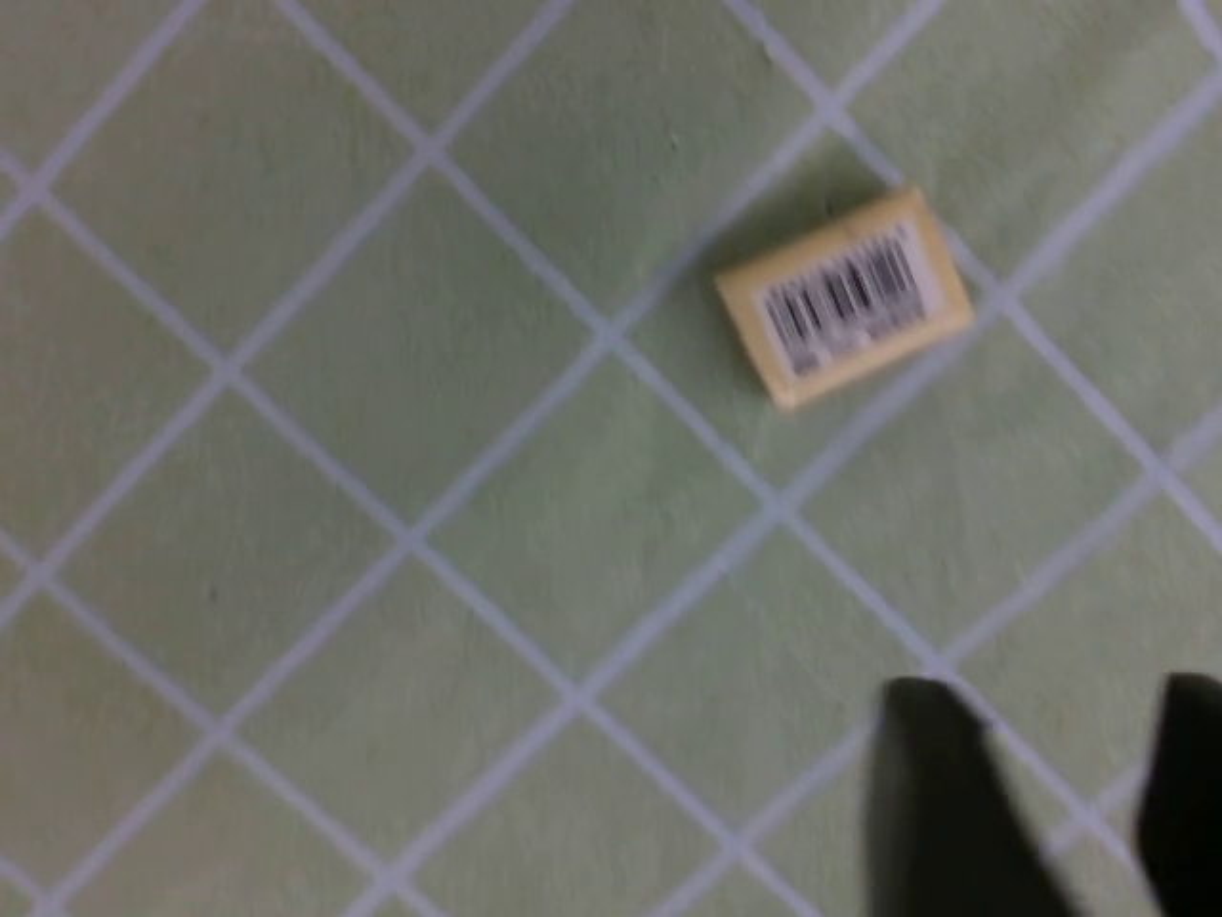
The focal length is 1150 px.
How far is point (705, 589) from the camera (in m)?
0.213
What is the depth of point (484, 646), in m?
0.216
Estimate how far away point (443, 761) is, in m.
0.223
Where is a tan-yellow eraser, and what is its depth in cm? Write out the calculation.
Pixel: (860, 295)
Edge pixels: (745, 346), (947, 252)
Size in pixels = sqrt((947 - 745)^2 + (346 - 252)^2) = 223 px
Physical size ≈ 3.5 cm
Depth = focal length * physical size / size in pixels = 1150 * 3.5 / 223 = 18.0 cm
